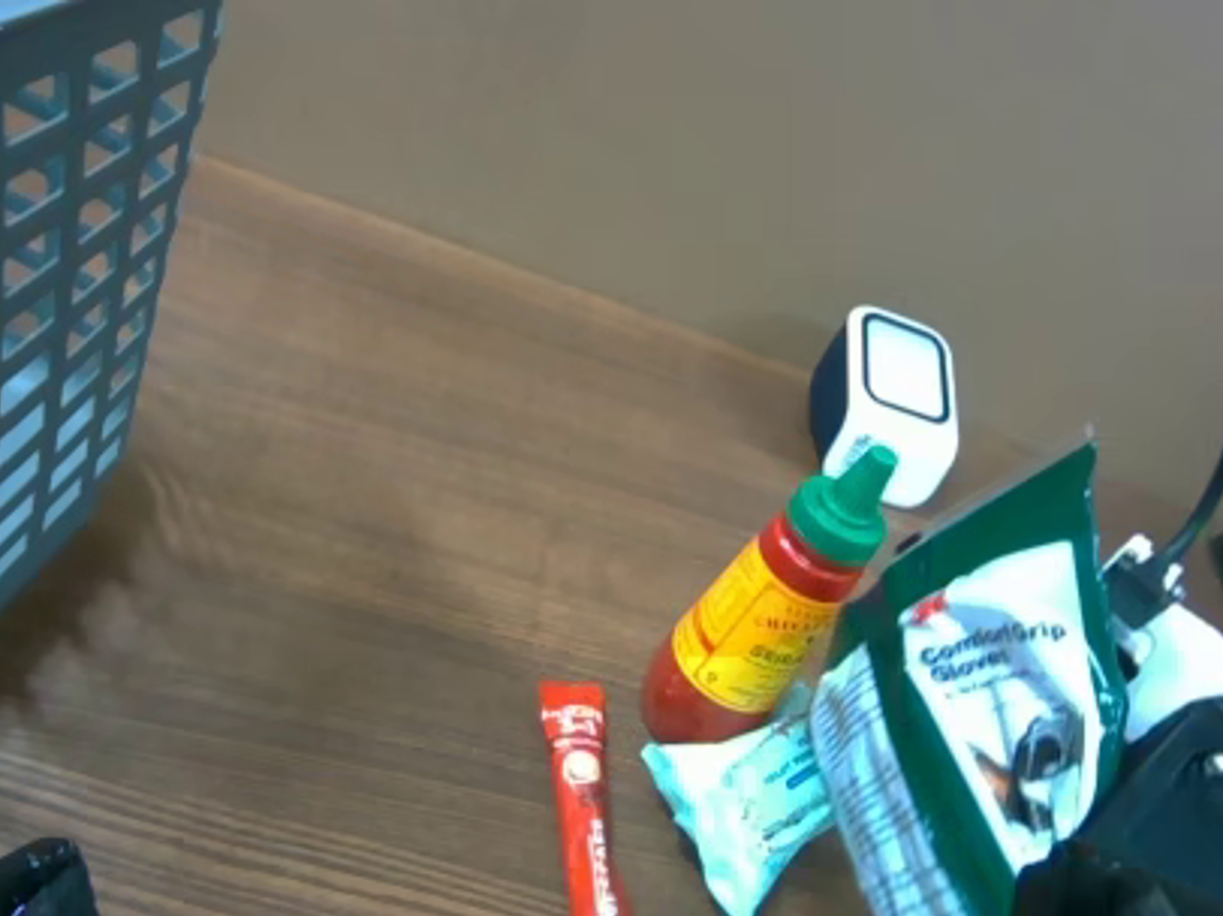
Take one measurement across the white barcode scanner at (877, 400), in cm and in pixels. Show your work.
Actual size ≈ 11.0 cm
Endpoints: (818, 371), (956, 439)
Size in the image = √((956 − 818)² + (439 − 371)²) = 154 px
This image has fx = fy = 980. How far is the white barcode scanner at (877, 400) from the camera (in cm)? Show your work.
Distance from the camera = focal length × actual size / size in the image = 980 × 11.0 / 154 = 70.0 cm
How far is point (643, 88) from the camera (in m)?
0.671
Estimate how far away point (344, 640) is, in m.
0.459
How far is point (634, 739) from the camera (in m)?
0.479
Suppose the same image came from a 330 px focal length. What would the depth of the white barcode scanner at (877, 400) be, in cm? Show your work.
Distance from the camera = focal length × actual size / size in the image = 330 × 11.0 / 154 = 23.6 cm
